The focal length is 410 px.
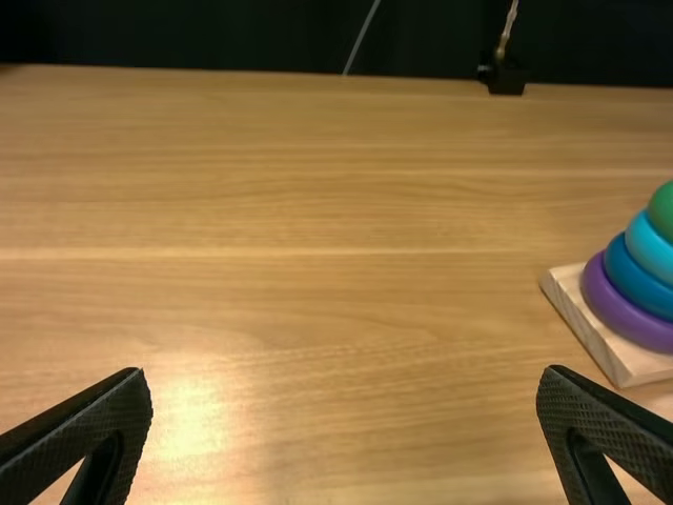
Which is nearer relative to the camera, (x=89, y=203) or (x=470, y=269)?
(x=470, y=269)

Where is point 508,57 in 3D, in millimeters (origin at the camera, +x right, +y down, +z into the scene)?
(230, -265, 559)

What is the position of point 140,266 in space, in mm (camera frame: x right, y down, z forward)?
(-136, 11, 278)

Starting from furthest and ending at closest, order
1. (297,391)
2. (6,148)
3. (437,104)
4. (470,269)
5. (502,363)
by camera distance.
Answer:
1. (437,104)
2. (6,148)
3. (470,269)
4. (502,363)
5. (297,391)

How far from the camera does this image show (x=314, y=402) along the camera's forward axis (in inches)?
8.48

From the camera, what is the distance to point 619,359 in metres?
0.23

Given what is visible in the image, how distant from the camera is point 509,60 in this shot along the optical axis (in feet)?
1.81

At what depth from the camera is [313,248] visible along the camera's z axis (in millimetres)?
303

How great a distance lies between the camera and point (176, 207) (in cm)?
32.8

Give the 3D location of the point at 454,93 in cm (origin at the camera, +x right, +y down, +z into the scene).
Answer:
(15.2, -20.9, 54.4)

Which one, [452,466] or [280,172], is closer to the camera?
[452,466]

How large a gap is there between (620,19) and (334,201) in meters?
0.51

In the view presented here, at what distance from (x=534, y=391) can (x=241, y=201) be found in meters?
0.25

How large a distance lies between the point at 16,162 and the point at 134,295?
0.701ft

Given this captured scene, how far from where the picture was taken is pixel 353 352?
24.0cm

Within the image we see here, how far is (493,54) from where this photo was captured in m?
0.56

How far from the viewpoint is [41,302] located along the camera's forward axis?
0.824ft

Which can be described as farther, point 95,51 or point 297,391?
point 95,51

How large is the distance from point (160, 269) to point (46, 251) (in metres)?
0.08

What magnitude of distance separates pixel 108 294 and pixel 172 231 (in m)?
0.07

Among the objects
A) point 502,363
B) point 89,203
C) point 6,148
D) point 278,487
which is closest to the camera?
point 278,487

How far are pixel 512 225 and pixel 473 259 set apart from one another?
6.2cm

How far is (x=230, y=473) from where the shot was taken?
0.614ft
